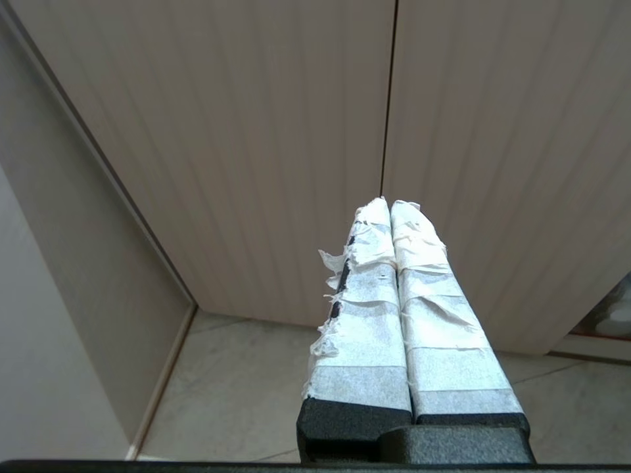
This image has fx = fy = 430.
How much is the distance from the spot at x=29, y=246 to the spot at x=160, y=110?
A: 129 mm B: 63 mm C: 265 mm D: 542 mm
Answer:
C
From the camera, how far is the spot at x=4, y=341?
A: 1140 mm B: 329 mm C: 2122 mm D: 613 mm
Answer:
D
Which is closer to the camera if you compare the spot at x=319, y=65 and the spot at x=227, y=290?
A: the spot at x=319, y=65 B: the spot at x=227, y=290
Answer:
A
